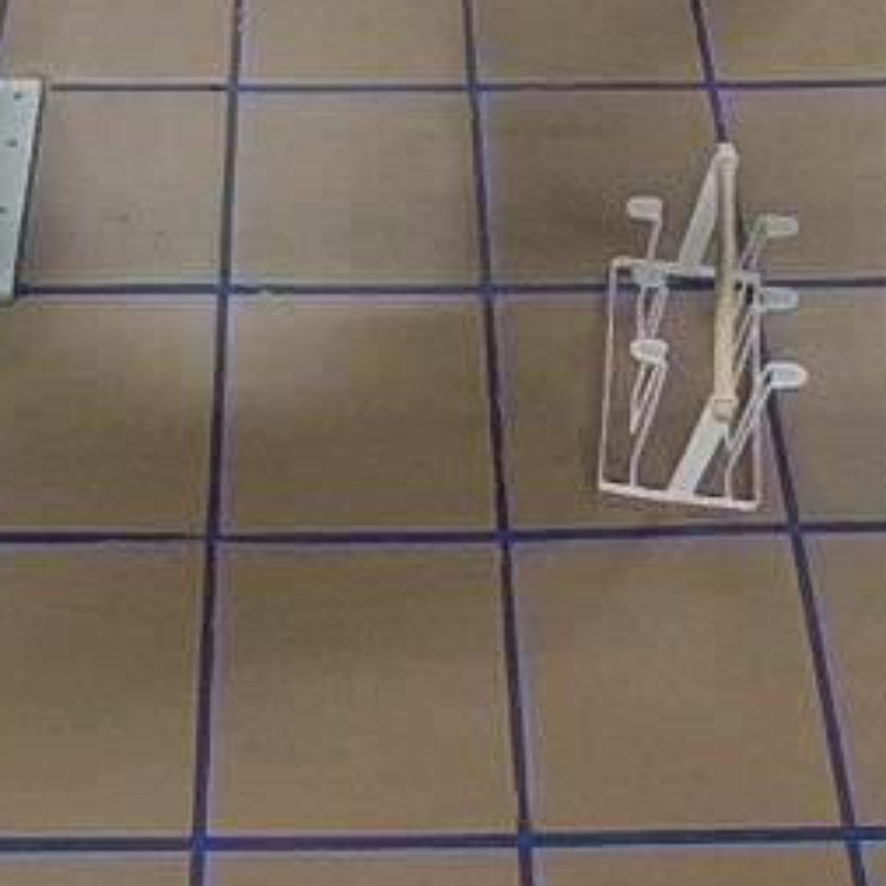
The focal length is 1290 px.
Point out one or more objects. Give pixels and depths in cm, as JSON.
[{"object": "white wire cup rack", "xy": [681, 330], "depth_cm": 115.2}]
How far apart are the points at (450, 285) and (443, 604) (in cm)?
30.3
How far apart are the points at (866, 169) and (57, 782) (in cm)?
91.2
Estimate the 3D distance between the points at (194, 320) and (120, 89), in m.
0.287
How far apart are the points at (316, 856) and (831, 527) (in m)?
0.490
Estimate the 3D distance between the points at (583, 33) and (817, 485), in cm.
53.0
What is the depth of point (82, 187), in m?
1.238
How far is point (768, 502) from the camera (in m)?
1.073
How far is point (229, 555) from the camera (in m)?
1.054
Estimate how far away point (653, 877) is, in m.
0.930
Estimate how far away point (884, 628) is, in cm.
102.1
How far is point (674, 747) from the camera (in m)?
0.976
